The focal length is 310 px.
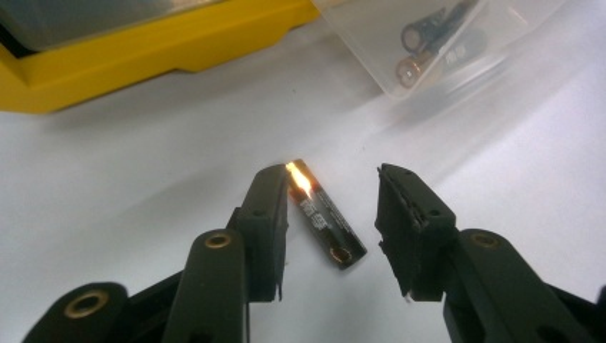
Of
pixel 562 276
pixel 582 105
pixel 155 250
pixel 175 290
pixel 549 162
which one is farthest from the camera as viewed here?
pixel 582 105

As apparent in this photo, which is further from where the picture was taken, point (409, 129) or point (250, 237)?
point (409, 129)

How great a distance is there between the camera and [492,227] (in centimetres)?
15.2

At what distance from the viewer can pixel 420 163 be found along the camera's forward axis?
16.0 cm

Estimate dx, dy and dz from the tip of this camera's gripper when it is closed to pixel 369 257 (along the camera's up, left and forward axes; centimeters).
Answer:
(-3.1, -2.0, 2.3)

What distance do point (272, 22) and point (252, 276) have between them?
5.07 inches

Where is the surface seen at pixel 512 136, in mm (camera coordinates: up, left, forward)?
(20, -120, 177)

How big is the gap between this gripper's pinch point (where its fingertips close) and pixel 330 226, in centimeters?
2.1

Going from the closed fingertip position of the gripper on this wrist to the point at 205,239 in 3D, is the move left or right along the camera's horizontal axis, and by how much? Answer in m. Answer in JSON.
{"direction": "left", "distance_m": 0.032}

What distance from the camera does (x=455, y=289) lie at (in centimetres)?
7.0

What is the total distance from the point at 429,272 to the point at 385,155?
0.293ft

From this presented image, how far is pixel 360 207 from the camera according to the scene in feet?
0.476

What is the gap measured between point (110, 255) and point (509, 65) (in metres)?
0.245

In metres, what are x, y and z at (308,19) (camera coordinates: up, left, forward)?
(0.083, -0.003, 0.169)

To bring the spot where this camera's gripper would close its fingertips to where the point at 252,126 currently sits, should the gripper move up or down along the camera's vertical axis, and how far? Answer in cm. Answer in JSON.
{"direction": "up", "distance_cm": 3.0}

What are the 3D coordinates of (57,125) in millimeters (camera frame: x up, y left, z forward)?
(21, 109, 137)

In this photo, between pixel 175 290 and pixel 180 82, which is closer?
pixel 175 290

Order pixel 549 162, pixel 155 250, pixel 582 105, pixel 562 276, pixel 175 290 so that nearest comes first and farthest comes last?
pixel 175 290 < pixel 155 250 < pixel 562 276 < pixel 549 162 < pixel 582 105

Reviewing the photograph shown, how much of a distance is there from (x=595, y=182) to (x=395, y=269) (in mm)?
163

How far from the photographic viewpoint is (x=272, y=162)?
0.147m

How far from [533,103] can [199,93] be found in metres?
0.197

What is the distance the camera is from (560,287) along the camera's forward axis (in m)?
0.146

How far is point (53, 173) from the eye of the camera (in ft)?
0.423

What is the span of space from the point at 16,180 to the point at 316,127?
131 millimetres

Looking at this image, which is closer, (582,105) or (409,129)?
(409,129)

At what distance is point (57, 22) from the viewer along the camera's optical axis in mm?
118

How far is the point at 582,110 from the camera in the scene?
19.3cm
